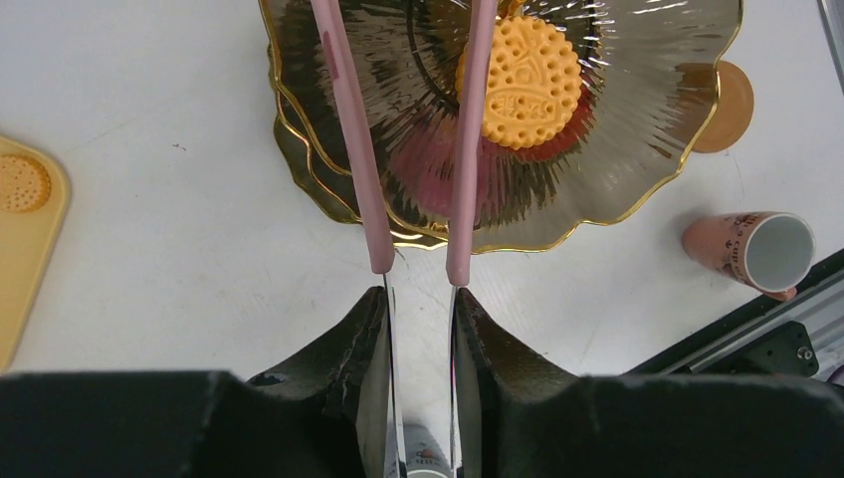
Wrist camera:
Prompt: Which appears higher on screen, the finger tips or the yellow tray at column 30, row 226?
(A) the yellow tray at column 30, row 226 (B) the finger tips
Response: (A)

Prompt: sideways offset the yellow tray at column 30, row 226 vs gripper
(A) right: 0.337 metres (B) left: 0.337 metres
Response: (B)

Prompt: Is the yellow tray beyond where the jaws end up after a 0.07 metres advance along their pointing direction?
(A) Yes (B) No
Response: (A)

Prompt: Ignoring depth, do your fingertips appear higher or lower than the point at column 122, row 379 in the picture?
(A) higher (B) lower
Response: (A)

